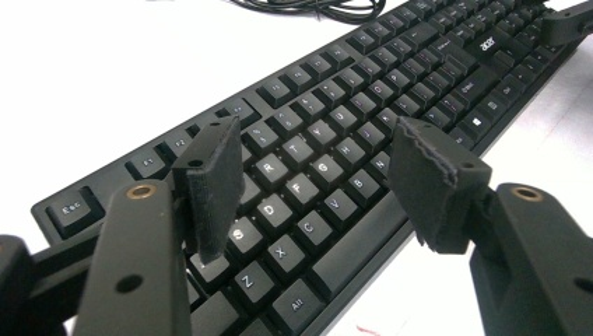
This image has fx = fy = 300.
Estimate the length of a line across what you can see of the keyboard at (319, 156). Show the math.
Real size ≈ 13.1 cm
Opposite edges: (274, 74), (380, 266)
Apparent size = sqrt((380 - 274)^2 + (266 - 74)^2) = 219 px
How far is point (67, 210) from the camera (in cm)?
13.5
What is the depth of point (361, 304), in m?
0.151
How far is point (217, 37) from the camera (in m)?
0.237
